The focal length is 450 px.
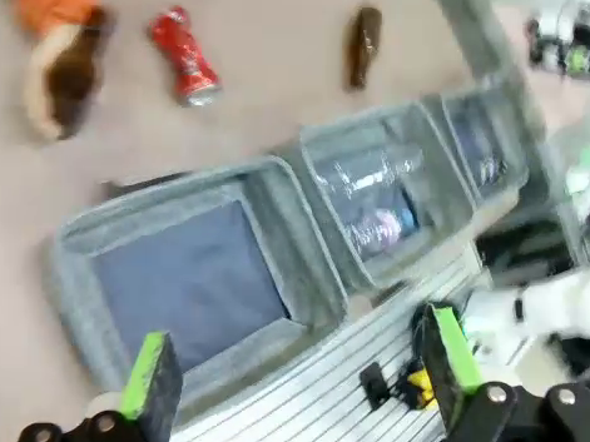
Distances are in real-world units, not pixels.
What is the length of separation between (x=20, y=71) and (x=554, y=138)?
2019 millimetres

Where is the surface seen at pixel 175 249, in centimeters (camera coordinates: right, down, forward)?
(-13.4, 3.3, 50.1)

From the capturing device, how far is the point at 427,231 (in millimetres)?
757

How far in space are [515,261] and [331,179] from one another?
1949 millimetres

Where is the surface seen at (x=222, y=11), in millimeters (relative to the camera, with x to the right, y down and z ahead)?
(-107, -311, 622)

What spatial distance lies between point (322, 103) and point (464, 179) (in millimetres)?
259

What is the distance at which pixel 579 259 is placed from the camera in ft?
5.896

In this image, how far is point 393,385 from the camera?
850mm

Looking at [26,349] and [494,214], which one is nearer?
[26,349]

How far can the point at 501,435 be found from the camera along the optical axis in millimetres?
88

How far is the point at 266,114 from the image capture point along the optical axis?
2.063 ft

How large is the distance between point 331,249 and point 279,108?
228mm

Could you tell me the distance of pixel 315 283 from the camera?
21.81 inches

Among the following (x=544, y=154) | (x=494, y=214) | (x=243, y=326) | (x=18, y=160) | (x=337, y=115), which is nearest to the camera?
(x=18, y=160)

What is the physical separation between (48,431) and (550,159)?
2.030 m

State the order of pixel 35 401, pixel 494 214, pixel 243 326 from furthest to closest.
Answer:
pixel 494 214, pixel 243 326, pixel 35 401

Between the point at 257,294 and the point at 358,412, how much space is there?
386mm

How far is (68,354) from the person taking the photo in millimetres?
407

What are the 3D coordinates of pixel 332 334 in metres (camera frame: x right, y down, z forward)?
(0.044, 0.131, 0.512)

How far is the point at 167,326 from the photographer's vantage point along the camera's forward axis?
0.472 metres

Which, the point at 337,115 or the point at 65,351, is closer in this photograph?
the point at 65,351

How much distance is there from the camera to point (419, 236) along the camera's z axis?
0.739 meters
